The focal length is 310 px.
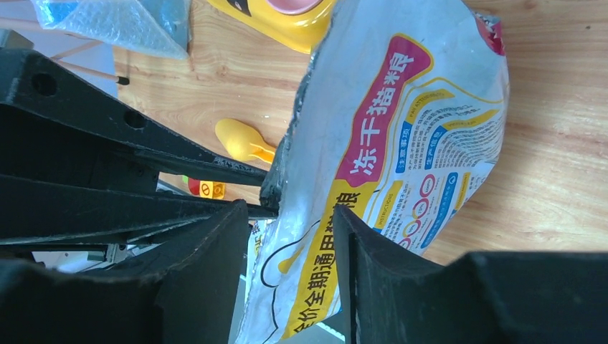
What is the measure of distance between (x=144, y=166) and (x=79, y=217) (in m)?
0.056

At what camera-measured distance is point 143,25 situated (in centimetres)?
50.9

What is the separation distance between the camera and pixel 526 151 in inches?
12.24

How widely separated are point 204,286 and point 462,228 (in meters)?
0.362

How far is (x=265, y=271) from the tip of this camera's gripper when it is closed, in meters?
0.058

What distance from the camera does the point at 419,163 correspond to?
21.6 cm

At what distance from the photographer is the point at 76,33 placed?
0.465m

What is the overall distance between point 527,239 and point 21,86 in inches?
16.49

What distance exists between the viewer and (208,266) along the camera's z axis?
0.277ft

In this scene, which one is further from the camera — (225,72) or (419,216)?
(225,72)

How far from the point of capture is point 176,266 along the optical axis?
7.2cm

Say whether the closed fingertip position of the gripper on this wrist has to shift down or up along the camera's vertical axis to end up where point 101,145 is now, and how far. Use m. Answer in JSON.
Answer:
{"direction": "up", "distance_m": 0.029}

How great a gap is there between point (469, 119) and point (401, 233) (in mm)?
100

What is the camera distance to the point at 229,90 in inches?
21.44

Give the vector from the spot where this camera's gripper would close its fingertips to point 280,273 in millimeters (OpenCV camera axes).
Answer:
(-7, 47, 44)

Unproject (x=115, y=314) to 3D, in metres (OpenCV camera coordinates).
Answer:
(-0.028, 0.022, 0.046)

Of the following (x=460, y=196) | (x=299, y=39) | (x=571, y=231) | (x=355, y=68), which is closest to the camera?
(x=355, y=68)

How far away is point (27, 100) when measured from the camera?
100 millimetres

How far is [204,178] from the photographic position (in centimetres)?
16.9

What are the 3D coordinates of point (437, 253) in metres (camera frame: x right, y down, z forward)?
(0.174, 0.106, 0.391)

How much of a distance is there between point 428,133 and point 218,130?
434 millimetres

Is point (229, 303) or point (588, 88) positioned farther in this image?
point (588, 88)

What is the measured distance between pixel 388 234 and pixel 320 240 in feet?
0.222

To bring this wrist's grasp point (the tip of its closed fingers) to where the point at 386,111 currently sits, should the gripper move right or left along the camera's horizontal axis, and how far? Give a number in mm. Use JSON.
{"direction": "right", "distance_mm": 53}

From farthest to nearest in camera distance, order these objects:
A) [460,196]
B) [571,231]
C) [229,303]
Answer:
[571,231]
[460,196]
[229,303]

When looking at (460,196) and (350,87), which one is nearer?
(350,87)

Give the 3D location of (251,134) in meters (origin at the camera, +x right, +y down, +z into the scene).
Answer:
(-0.082, -0.060, 0.512)
